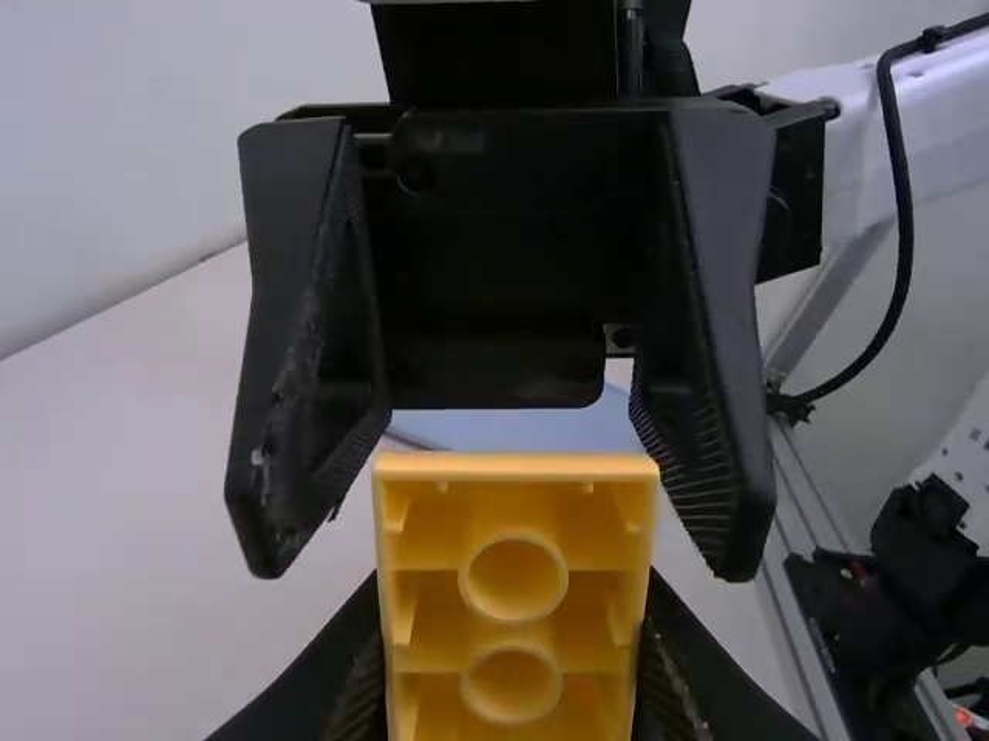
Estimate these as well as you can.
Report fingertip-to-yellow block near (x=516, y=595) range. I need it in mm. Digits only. 18
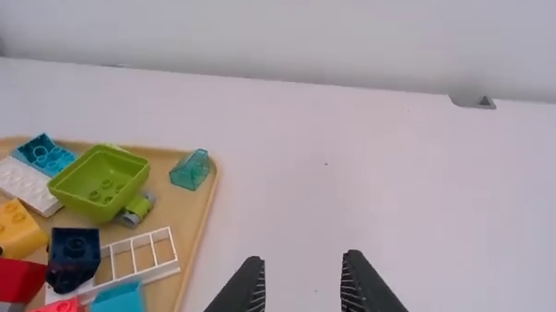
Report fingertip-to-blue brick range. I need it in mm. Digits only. 403
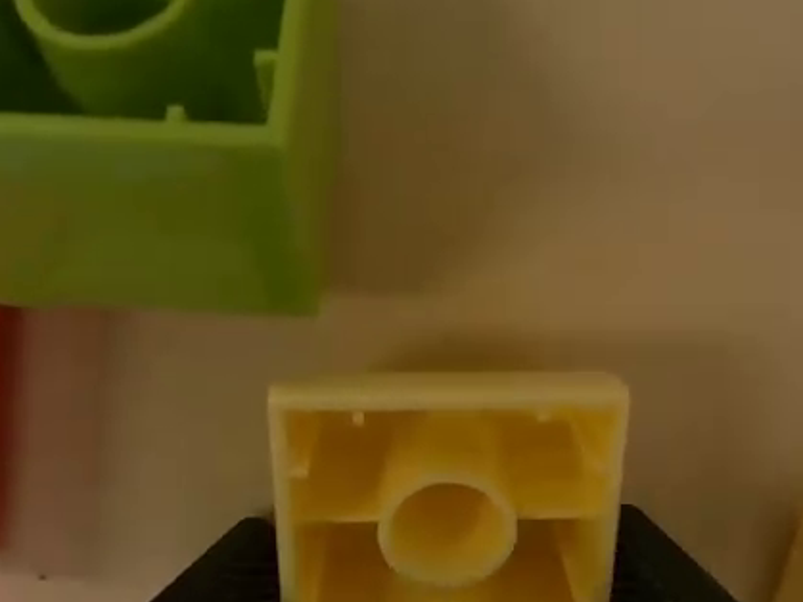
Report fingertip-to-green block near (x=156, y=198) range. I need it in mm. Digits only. 60
